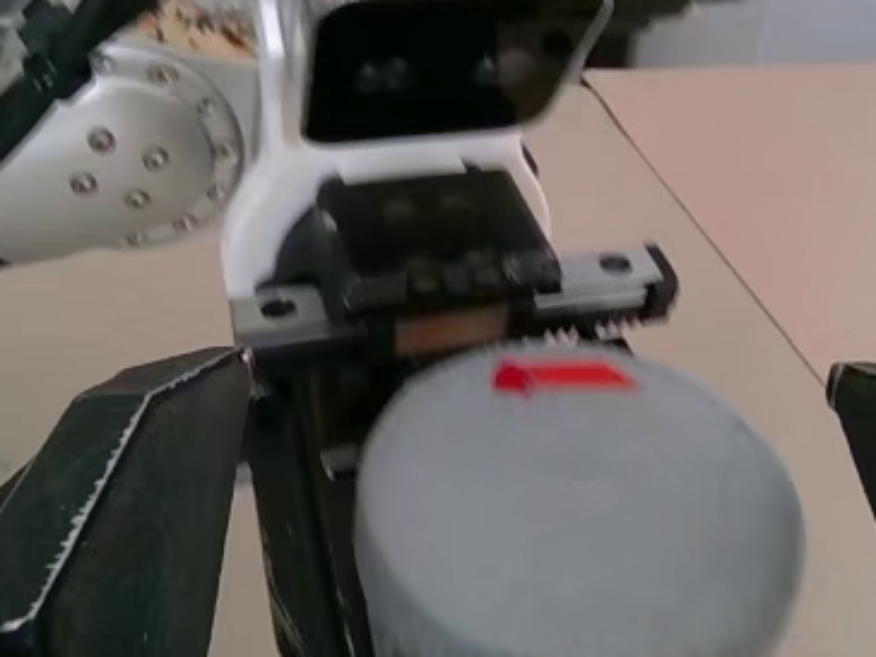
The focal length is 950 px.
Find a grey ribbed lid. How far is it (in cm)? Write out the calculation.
Location: (583, 554)
Endpoints: (357, 529), (802, 549)
Size in pixels = √((802 - 357)² + (549 - 529)²) = 445 px
True size ≈ 4.7 cm
Distance from the camera = focal length · true size / size in pixels = 950 · 4.7 / 445 = 10.0 cm
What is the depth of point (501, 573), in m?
0.09
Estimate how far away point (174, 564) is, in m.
0.08
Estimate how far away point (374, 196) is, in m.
0.16
